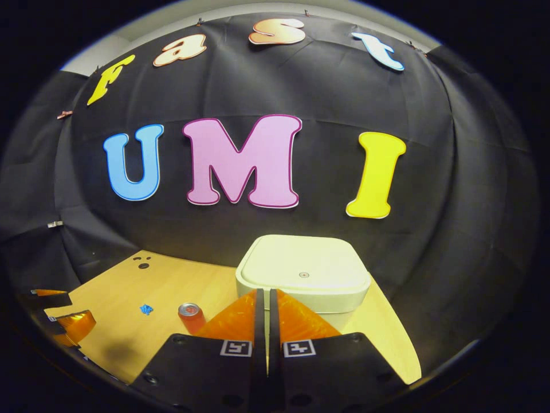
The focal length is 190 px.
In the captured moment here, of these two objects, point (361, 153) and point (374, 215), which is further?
point (374, 215)

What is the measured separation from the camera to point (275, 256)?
0.993 feet

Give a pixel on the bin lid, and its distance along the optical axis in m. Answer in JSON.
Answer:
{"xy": [303, 269], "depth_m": 0.257}

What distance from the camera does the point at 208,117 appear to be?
1.498 feet

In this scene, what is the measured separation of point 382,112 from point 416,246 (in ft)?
1.827

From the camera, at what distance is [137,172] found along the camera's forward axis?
0.514 meters

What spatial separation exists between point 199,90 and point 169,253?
2.439 ft

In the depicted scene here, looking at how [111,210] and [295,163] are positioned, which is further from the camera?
[111,210]

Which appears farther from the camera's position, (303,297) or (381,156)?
(381,156)

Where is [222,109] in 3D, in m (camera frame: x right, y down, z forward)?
(-0.148, -0.320, 0.447)

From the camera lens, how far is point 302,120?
1.473ft

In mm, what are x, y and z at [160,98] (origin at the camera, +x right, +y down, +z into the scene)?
(-375, -420, 424)

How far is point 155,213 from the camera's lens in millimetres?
588

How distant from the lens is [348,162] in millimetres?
478

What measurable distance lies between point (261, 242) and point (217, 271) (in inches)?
16.19

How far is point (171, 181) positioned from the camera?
0.533 m

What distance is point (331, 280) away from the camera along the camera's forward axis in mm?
225

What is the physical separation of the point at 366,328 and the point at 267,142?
0.642 meters
